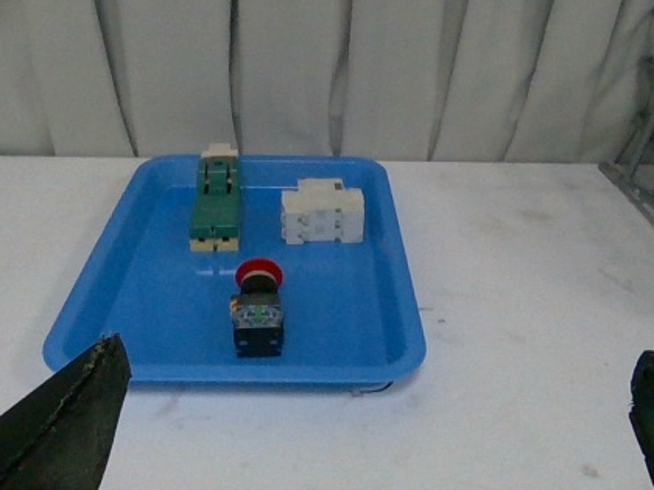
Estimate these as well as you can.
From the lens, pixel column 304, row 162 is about 26.2 inches away.
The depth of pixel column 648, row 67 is 26.2 inches.
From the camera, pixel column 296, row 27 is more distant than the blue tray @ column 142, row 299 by 4.7 inches.
